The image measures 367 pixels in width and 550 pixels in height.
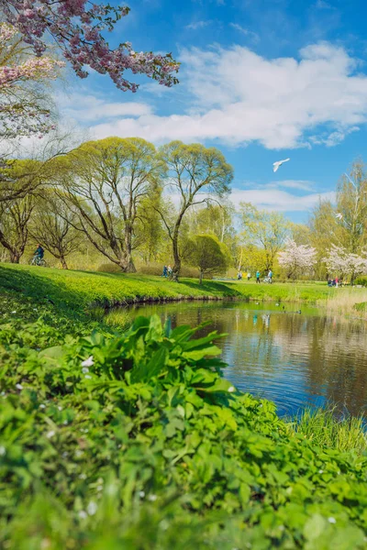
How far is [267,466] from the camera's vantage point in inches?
87.7

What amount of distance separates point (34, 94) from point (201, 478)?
18.7 metres

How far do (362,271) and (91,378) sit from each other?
49.2 metres

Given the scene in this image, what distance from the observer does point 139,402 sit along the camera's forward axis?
7.78ft

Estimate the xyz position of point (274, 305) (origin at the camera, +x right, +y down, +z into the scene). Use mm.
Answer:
(7129, 2400, 29922)

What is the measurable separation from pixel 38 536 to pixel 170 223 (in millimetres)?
38226

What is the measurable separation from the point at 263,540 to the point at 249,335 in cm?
1347

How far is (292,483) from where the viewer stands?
2.20 m

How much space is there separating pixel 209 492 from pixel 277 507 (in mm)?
410

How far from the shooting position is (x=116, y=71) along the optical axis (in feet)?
24.3

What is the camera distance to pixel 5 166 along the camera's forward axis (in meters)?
14.7

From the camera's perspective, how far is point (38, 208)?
31.9m

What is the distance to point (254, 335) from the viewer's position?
14.6 m

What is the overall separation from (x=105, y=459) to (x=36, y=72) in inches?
666

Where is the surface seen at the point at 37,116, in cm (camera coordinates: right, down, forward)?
(-582, -629, 1523)

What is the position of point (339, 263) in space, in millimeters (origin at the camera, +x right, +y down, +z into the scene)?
(18883, -1384, 46250)

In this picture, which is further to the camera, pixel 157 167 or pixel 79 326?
pixel 157 167

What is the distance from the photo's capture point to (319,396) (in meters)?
7.78

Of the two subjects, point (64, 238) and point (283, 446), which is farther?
point (64, 238)

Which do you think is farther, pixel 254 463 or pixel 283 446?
pixel 283 446

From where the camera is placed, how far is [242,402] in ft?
12.7

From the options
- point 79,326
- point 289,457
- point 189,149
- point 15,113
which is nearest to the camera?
point 289,457

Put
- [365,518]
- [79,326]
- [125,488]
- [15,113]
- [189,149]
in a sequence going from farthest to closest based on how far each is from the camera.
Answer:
[189,149] > [15,113] > [79,326] > [365,518] > [125,488]
